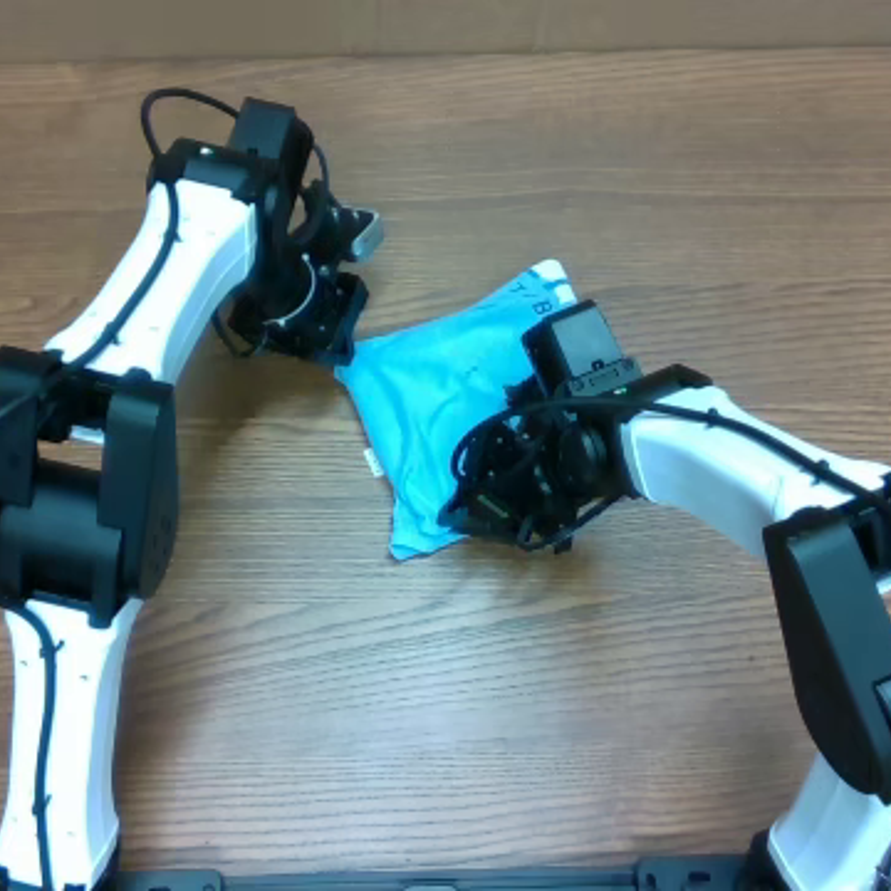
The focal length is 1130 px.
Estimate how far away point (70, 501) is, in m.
0.579
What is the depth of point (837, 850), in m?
0.604
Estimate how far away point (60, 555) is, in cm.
57.9
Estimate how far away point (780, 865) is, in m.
0.672
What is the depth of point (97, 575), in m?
0.579
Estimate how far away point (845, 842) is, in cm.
59.1
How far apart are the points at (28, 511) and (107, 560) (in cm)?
4.8
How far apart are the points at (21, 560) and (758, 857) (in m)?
0.484
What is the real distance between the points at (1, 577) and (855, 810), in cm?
44.9
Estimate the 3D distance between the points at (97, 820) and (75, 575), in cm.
18.3
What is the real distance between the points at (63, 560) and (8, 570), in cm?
3.2
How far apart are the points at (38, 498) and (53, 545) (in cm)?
2.5
